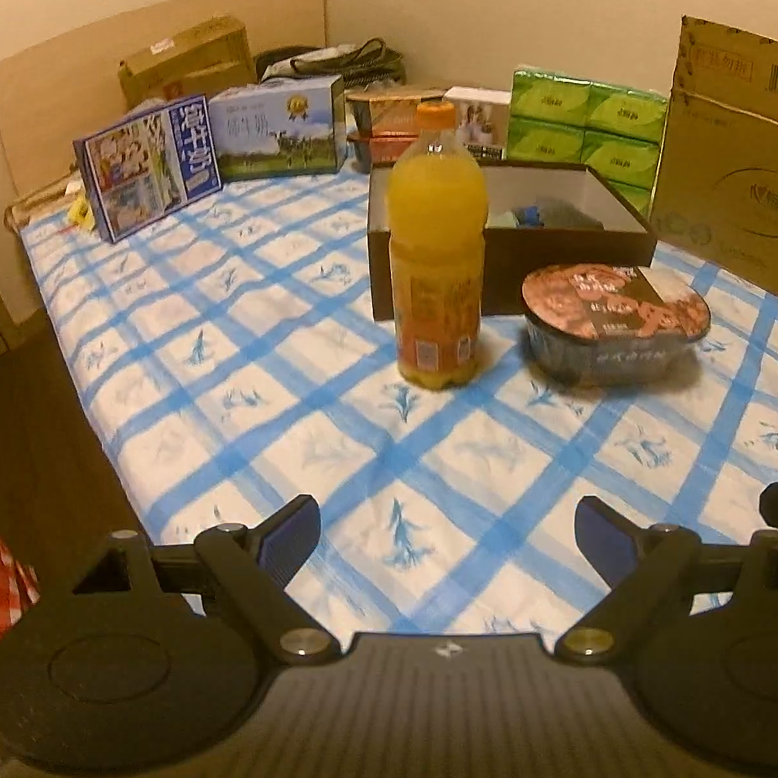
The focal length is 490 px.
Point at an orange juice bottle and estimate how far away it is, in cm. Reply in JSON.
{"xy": [436, 187], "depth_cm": 35.9}
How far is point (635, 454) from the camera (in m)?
0.435
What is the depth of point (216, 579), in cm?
7.6
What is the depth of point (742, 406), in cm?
48.0
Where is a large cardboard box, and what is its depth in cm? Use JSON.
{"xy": [206, 58], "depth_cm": 113.0}
